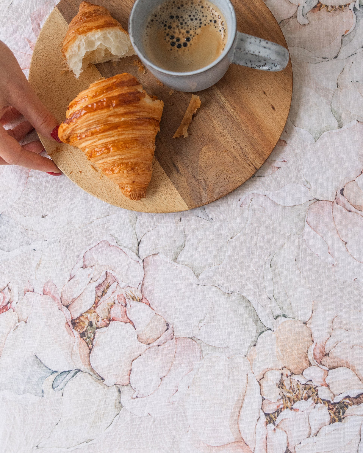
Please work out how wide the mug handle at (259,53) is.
approx. 0.023 m

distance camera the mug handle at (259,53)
approx. 0.347 m

